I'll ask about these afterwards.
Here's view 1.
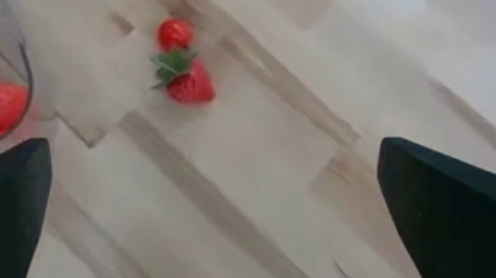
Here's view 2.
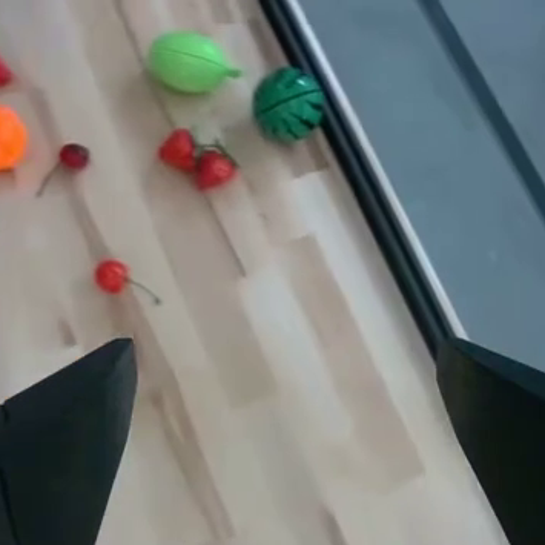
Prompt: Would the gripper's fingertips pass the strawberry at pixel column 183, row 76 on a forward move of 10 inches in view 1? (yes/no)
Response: Yes.

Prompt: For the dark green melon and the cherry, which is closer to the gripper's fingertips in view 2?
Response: The cherry.

